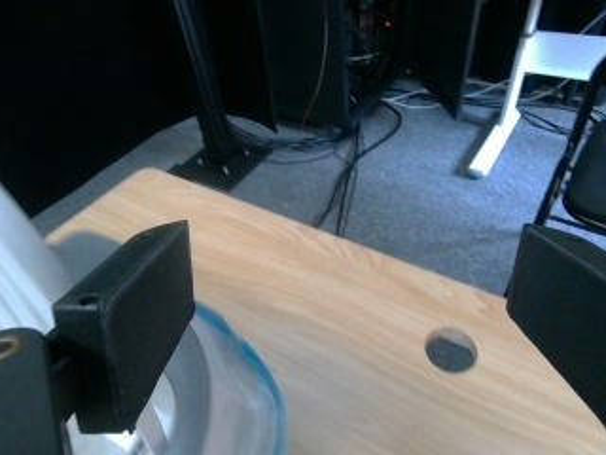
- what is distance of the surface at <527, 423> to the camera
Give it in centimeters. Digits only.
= 35.0
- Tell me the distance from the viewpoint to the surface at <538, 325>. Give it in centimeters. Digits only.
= 8.5
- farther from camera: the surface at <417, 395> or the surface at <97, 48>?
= surface at <97, 48>
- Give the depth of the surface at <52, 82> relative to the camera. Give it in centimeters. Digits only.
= 123.8
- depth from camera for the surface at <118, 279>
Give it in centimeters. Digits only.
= 6.8
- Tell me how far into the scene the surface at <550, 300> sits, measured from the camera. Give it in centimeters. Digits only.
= 8.1
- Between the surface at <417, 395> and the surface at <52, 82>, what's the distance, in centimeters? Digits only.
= 135.0
